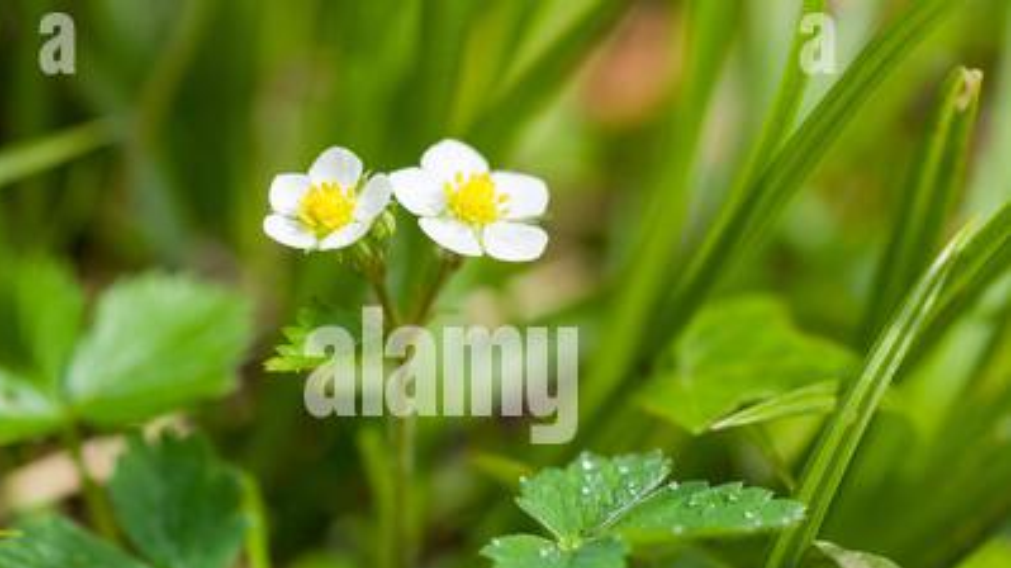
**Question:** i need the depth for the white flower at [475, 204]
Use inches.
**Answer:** Depth: 9.6 in.

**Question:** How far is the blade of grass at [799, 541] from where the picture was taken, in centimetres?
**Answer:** The depth is 23.5 cm.

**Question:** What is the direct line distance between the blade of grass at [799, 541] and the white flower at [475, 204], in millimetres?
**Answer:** Approximately 52 mm.

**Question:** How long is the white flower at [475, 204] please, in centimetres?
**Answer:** Approximately 1.8 cm.

